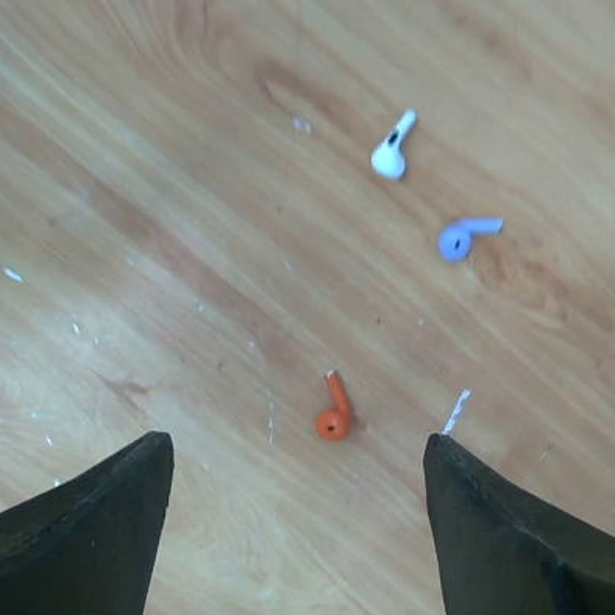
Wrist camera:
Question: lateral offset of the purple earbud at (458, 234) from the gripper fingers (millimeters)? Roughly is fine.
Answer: Right: 69 millimeters.

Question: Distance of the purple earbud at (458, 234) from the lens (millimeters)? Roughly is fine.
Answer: About 282 millimeters.

